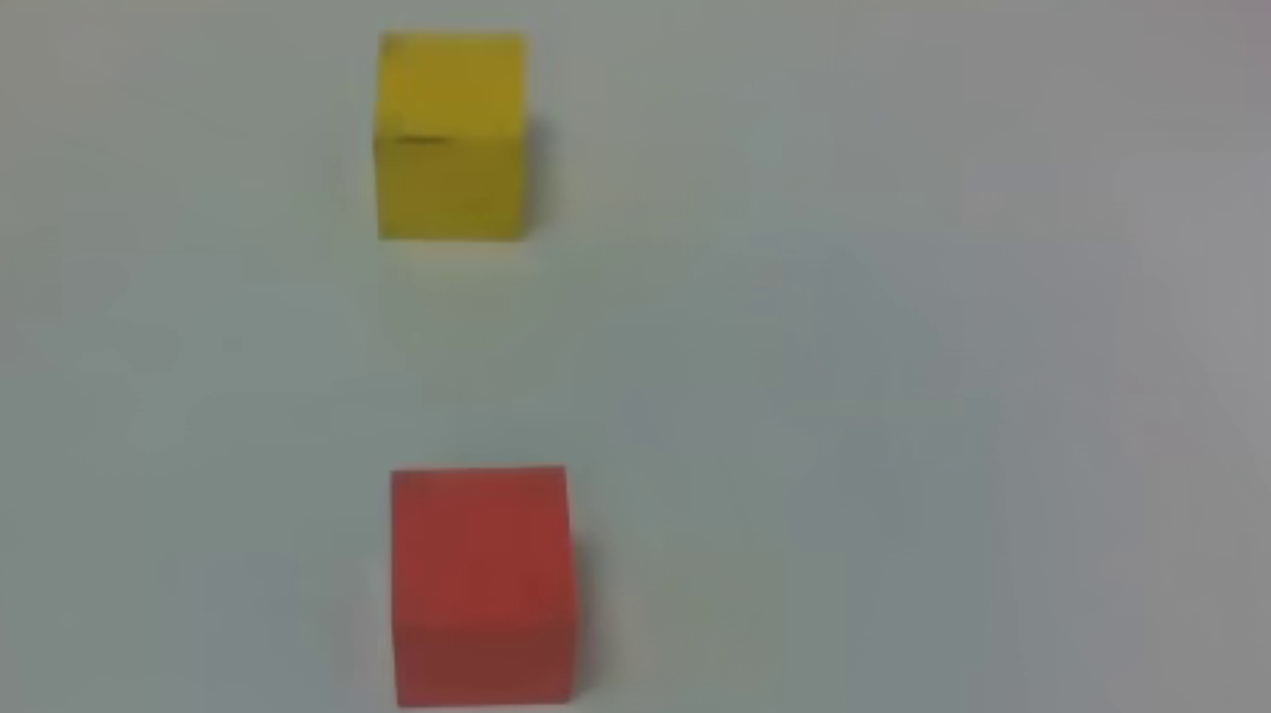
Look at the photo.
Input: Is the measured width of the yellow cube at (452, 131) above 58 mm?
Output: No
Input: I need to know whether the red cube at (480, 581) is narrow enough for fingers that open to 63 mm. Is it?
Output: Yes
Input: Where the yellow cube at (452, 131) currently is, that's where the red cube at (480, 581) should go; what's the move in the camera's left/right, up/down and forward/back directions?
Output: Left by 5 mm; up by 114 mm; forward by 80 mm
